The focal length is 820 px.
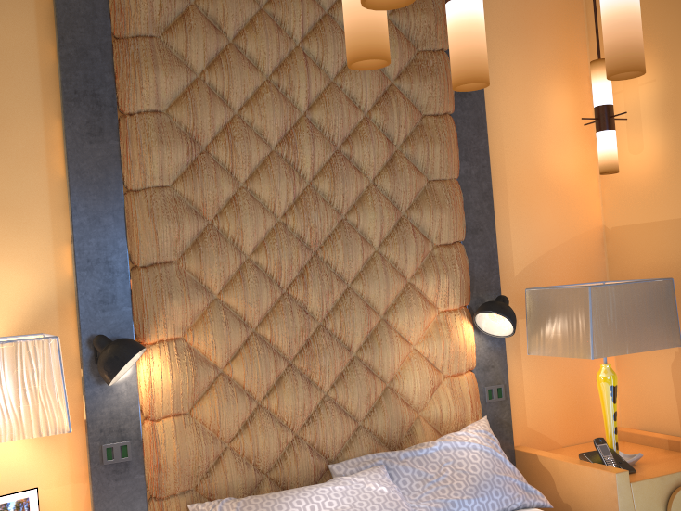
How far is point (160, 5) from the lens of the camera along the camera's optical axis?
3.18 meters

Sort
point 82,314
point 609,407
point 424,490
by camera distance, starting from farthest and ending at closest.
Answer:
point 609,407
point 424,490
point 82,314

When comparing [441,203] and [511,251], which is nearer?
[441,203]

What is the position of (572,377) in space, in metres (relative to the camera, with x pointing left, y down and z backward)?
(-1.14, 0.60, -4.05)

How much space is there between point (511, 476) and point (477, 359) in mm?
574

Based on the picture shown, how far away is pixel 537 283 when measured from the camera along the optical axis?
13.1 ft

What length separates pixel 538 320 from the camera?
3.62 meters

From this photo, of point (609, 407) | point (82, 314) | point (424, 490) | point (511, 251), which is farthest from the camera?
point (511, 251)

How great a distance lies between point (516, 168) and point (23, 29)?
7.43 ft

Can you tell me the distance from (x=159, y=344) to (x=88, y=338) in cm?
26

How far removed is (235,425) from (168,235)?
0.79 m

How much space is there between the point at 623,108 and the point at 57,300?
9.07 feet

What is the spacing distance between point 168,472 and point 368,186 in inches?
56.6

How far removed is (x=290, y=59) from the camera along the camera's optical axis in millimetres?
3426

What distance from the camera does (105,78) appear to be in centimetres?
312

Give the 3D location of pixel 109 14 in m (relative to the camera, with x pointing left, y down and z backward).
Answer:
(0.88, -0.92, -3.15)

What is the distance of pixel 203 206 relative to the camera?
3220 mm

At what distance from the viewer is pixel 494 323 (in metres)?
3.75

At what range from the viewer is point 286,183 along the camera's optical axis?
132 inches

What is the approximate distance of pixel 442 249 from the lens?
3.68 m

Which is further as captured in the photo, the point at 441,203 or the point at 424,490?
the point at 441,203

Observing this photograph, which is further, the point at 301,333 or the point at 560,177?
the point at 560,177

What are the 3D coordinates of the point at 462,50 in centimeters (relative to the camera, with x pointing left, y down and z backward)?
(-28, -47, -188)
